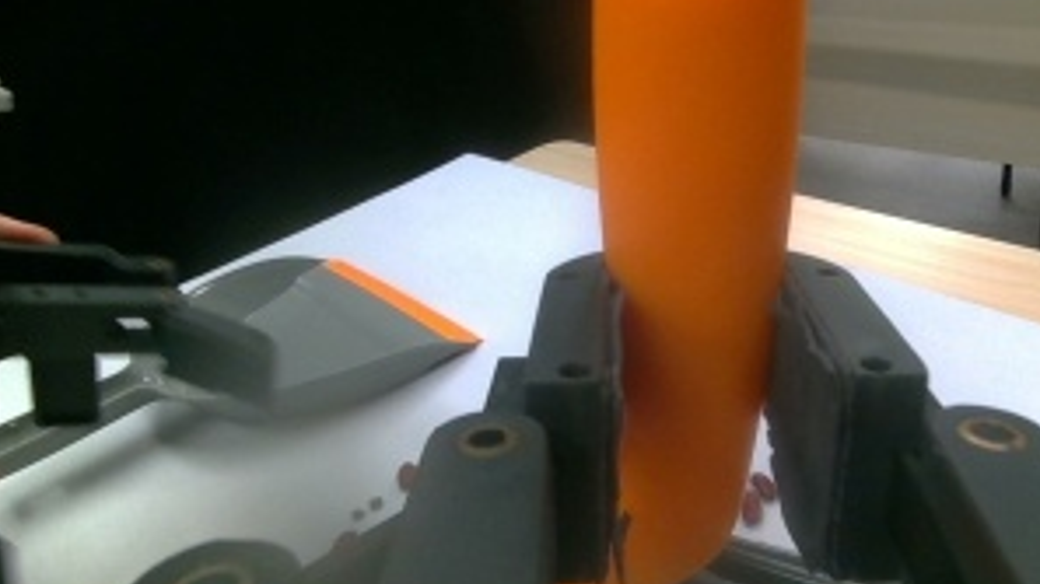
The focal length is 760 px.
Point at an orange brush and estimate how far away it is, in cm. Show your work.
Position in the image: (695, 169)
Opposite edges: (604, 249), (782, 258)
Apparent size = sqrt((782 - 604)**2 + (258 - 249)**2) = 178 px
True size ~ 2.1 cm
Distance = focal length * true size / apparent size = 760 * 2.1 / 178 = 9.0 cm
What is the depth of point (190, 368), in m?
0.24
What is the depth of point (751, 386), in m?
0.10
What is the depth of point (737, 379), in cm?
9.6
